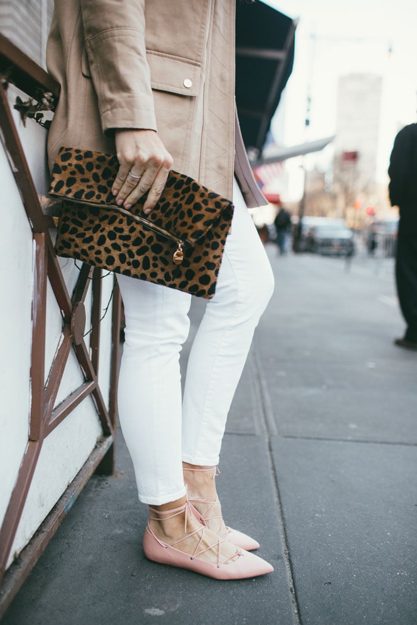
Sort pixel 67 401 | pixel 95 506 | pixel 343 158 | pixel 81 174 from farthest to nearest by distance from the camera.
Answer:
1. pixel 343 158
2. pixel 95 506
3. pixel 67 401
4. pixel 81 174

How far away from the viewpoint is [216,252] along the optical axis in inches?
46.2

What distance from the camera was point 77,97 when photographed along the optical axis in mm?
1211

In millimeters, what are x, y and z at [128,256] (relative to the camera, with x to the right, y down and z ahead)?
(-178, -123, 1177)

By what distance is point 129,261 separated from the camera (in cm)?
118

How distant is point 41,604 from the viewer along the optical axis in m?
1.26

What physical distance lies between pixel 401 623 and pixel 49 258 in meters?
1.20

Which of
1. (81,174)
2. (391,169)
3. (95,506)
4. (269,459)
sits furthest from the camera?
(391,169)

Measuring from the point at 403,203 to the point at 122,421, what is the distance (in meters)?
3.84

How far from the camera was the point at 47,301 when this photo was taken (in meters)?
1.27

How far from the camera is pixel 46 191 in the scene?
1243 mm

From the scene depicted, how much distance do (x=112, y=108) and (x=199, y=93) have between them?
23 centimetres

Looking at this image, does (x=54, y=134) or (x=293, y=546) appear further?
(x=293, y=546)

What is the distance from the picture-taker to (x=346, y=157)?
25312mm

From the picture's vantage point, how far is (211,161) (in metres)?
1.31

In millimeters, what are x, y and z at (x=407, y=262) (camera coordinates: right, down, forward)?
(1762, -447, 4711)

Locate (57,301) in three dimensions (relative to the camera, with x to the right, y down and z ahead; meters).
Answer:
(-0.38, -0.03, 1.33)

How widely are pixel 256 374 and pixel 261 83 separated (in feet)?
11.0

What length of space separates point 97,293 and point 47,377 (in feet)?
1.38

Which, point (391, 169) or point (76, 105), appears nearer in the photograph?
point (76, 105)

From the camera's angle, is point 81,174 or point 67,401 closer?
point 81,174

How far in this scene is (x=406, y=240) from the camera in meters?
4.71

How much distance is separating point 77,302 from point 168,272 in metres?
0.37
